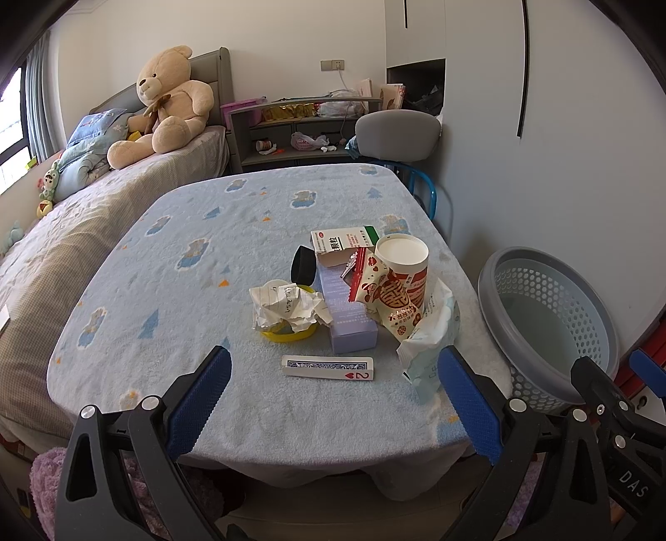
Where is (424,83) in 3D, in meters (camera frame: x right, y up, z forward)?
(0.592, 1.319, 1.216)

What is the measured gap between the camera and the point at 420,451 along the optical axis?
0.579 feet

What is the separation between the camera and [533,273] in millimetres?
346

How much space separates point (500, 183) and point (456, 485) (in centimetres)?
82.5

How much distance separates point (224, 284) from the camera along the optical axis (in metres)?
0.330

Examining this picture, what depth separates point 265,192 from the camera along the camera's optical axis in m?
0.548

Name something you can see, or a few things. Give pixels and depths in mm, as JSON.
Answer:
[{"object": "purple box", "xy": [349, 308], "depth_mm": 251}, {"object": "table", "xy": [166, 333], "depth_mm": 270}]

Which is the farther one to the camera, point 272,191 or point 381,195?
point 272,191

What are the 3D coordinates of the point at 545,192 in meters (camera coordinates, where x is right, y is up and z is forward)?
(0.490, 0.213, 0.414)

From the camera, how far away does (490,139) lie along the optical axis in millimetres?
578

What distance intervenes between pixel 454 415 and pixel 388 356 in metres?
0.090

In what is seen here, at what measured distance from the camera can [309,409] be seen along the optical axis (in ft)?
0.684

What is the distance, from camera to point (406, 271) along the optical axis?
0.227 meters

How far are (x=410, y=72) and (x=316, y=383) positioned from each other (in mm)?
1827

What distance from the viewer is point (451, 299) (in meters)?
0.215

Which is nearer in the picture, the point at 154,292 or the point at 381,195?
the point at 154,292

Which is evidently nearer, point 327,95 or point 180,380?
point 180,380

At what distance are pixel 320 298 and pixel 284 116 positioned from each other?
5.780ft
